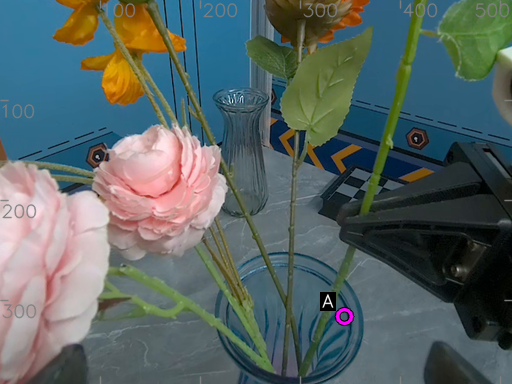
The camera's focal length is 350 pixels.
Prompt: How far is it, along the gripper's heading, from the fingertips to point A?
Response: It's 11.3 cm.

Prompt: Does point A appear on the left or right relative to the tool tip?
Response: That's right.

